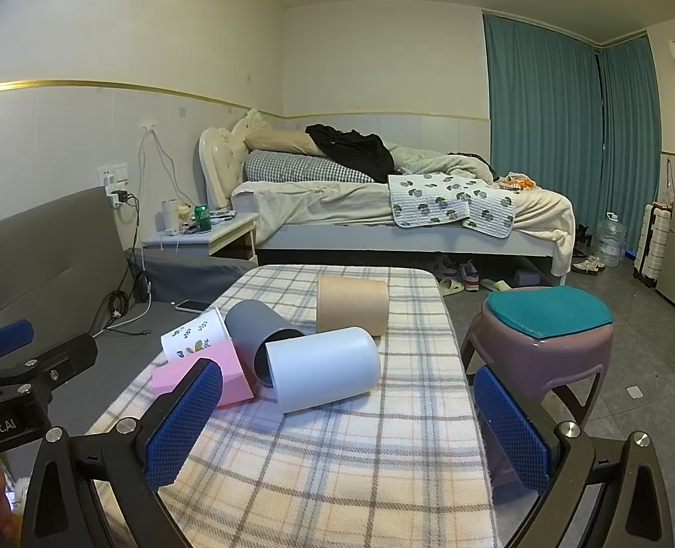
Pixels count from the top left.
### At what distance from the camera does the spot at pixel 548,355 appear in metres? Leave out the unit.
0.42

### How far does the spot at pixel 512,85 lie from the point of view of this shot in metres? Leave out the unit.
2.28

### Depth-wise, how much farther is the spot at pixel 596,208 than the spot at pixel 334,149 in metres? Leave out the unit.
0.77

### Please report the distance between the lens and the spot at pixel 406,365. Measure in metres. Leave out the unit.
0.34

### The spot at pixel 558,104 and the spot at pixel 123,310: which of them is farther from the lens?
spot at pixel 558,104

